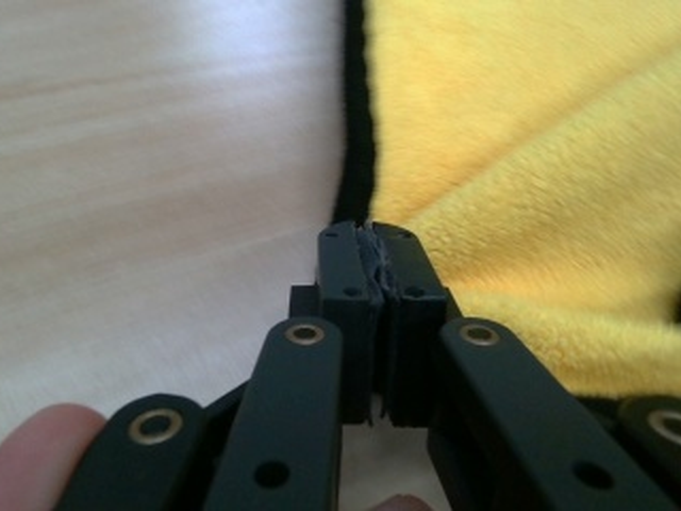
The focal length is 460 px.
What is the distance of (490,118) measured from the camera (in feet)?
0.501

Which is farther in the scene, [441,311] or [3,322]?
[3,322]

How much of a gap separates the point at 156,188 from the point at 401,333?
0.276 ft

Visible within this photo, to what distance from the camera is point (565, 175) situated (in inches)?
4.65

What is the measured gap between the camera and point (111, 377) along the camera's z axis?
4.01 inches

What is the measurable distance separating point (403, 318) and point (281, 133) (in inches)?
3.27

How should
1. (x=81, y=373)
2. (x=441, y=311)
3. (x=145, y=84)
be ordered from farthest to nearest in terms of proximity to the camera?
(x=145, y=84) > (x=81, y=373) > (x=441, y=311)

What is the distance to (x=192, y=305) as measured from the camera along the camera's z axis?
0.112m

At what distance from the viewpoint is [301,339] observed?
0.239ft

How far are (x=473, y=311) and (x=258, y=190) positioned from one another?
0.219ft

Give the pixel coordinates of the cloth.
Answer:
[556,160]

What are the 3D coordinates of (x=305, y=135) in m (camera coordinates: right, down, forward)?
(-0.011, -0.037, 0.141)

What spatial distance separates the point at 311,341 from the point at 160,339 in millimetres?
53

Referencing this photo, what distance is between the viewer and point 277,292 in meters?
0.116

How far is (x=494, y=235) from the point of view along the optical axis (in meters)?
0.111

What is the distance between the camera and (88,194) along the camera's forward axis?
123 millimetres

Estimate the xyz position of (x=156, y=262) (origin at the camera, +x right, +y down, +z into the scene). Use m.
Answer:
(-0.047, 0.002, 0.116)

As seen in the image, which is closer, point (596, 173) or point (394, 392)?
point (394, 392)
